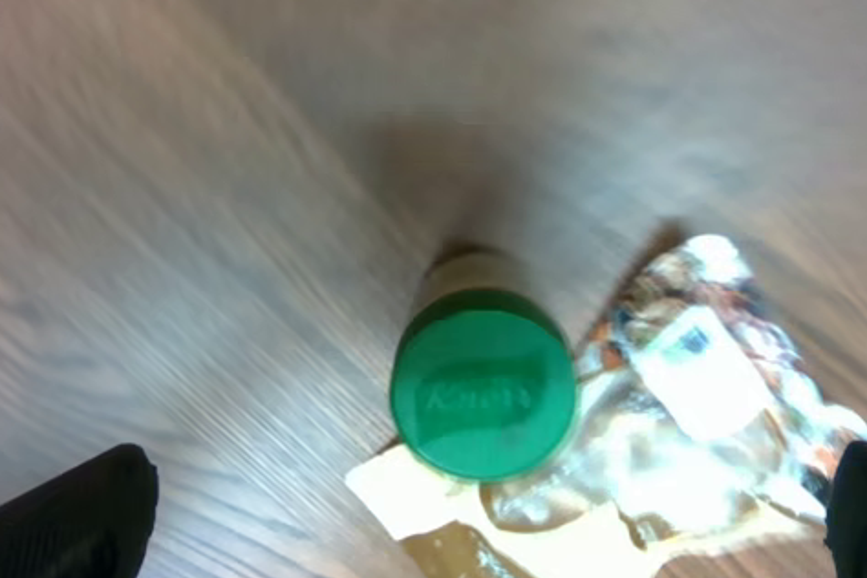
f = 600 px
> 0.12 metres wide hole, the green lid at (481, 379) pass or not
yes
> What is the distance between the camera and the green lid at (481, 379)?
Somewhere near 0.201 metres.
